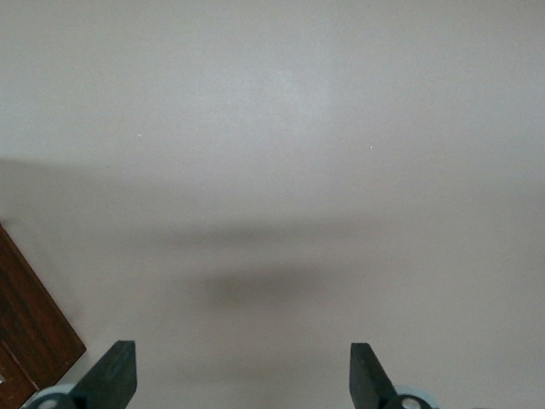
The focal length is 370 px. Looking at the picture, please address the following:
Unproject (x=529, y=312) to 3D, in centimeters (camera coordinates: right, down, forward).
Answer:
(41.5, 17.5, 58.7)

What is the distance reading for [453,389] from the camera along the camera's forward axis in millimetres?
607

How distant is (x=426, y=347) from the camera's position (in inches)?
23.31

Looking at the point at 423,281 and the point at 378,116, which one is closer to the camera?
the point at 378,116

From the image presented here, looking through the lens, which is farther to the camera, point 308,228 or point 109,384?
point 308,228

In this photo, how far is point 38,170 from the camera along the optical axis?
52.6cm

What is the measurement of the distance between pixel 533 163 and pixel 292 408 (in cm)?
54.2

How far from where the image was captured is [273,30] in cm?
50.4

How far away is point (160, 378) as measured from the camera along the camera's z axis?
0.589 metres

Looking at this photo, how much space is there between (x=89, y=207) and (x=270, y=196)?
0.883ft

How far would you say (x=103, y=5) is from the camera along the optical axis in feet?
1.617

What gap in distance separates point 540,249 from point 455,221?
0.147m

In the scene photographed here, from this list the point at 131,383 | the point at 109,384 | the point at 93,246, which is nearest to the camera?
the point at 109,384

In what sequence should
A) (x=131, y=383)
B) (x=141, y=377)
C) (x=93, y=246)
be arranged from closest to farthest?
(x=131, y=383) < (x=93, y=246) < (x=141, y=377)

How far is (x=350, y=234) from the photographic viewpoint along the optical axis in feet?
1.824

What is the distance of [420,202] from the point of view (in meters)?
0.551

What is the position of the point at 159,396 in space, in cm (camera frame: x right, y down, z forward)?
(-18.9, 32.0, 59.4)

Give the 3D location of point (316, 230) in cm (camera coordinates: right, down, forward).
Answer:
(6.6, 4.0, 55.4)

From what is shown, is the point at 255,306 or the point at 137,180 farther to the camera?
the point at 255,306

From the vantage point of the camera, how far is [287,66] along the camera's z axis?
51.2cm

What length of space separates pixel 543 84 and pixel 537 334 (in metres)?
0.392

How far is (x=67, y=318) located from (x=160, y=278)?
0.533 ft

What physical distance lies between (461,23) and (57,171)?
0.610 m
